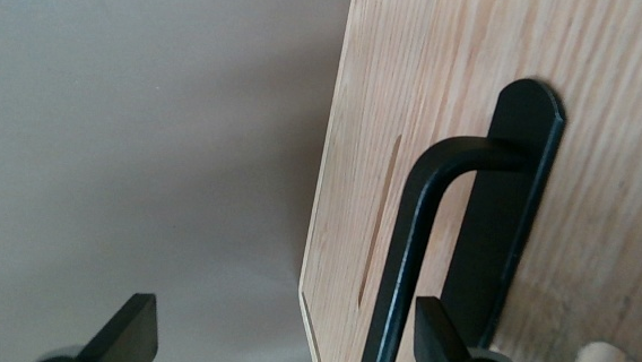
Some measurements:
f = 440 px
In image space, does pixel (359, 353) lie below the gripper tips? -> yes
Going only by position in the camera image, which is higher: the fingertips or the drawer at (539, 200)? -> the drawer at (539, 200)
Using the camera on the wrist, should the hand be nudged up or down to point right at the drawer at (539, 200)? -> up
